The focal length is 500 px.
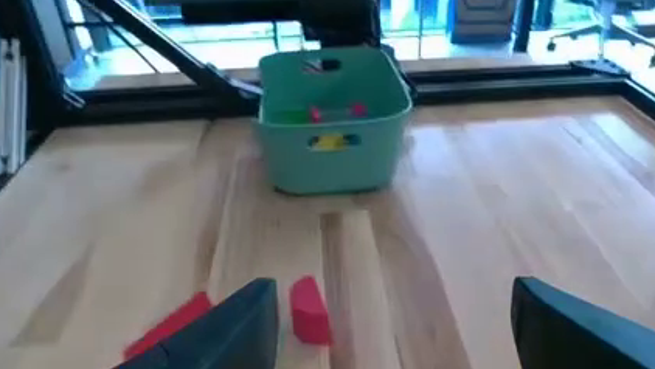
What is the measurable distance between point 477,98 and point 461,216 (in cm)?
26.4

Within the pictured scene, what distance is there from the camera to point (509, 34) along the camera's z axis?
340.2 cm

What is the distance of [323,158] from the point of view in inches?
17.84

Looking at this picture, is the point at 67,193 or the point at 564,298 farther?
the point at 67,193

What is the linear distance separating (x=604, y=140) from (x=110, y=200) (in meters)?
0.527

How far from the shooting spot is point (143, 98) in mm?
665

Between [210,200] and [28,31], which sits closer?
[210,200]

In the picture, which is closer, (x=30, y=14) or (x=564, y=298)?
(x=564, y=298)

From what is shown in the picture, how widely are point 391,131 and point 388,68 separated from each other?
142mm

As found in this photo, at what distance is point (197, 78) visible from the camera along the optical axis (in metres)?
0.617

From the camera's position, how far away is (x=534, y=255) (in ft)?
1.301

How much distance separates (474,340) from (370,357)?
2.79 inches

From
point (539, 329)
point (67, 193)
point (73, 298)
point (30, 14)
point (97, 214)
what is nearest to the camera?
point (539, 329)

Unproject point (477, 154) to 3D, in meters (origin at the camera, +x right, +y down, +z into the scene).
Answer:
(0.162, -0.032, 0.540)

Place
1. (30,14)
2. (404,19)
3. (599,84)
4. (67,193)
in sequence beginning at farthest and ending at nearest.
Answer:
(404,19), (599,84), (30,14), (67,193)

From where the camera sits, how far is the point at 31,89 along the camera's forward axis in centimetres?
60.5

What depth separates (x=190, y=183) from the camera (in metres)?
0.514

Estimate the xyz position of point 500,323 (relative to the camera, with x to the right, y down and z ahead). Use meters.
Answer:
(0.120, 0.096, 0.338)

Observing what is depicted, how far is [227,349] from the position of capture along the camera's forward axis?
0.246 feet

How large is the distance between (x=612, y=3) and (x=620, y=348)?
3.680 m

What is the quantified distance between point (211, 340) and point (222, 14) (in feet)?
3.225

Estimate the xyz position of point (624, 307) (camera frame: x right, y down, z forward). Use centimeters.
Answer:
(21.2, 8.8, 34.3)

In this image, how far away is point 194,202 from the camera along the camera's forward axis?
48.3 centimetres
